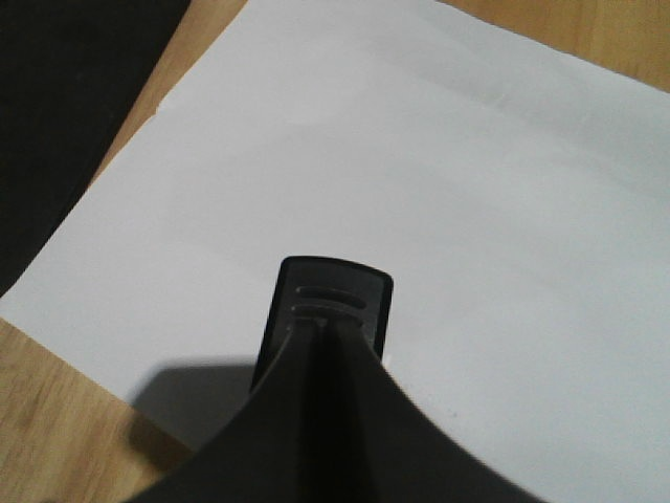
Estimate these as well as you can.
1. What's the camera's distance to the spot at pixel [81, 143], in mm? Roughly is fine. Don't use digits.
Two hundred thirty millimetres.
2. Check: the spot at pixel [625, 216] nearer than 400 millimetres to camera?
Yes.
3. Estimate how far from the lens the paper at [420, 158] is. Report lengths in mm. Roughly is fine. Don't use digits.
Two hundred sixteen millimetres.
